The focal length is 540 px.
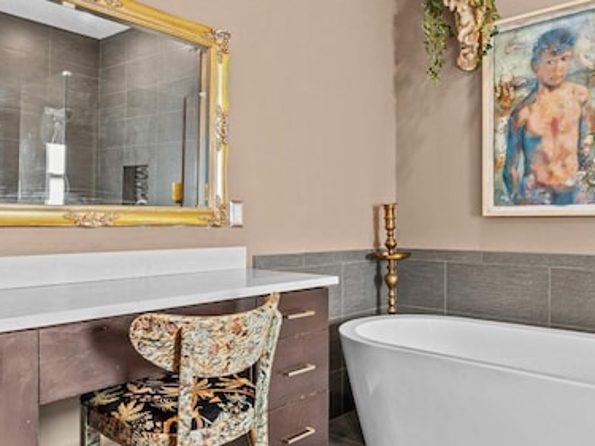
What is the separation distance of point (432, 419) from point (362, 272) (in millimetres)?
1127

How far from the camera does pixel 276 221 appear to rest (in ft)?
8.56

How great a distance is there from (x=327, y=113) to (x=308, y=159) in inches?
11.9

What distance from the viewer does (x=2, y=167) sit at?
5.63 ft

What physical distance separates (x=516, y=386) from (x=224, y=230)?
1303 millimetres

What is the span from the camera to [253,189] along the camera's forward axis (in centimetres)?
249

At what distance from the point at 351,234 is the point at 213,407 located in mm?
1759

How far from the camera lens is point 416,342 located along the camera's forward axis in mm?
2804

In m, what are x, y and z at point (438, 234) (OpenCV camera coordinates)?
(0.83, 0.06, 3.16)

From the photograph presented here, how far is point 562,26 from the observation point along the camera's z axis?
8.75 feet

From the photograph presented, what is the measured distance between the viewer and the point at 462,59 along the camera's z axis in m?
2.96

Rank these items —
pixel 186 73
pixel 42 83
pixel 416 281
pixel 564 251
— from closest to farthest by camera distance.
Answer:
pixel 42 83 < pixel 186 73 < pixel 564 251 < pixel 416 281

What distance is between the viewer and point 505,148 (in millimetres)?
2864

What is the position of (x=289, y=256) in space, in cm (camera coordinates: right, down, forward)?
(-4, 16, 265)

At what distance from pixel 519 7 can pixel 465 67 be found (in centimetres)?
40

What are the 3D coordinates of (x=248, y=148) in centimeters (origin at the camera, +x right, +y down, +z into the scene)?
(-22, -34, 247)

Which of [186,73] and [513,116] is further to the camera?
[513,116]

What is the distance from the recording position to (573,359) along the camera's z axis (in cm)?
244

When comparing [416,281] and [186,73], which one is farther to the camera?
[416,281]

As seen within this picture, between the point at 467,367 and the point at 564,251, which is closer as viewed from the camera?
the point at 467,367

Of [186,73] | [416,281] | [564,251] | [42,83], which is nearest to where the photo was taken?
[42,83]

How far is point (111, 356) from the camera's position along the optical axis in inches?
54.8

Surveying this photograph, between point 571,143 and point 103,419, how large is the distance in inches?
94.3
